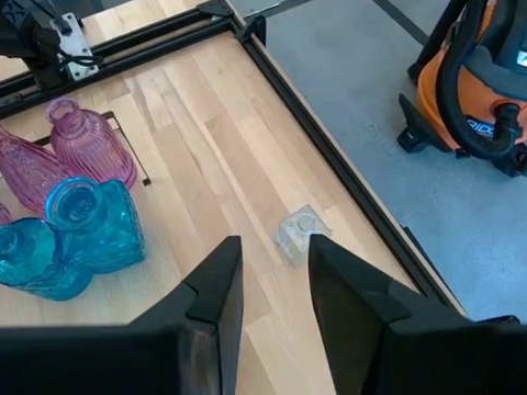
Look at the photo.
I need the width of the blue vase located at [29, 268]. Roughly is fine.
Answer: 2 inches
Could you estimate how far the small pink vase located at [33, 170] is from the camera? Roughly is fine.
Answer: 14 inches
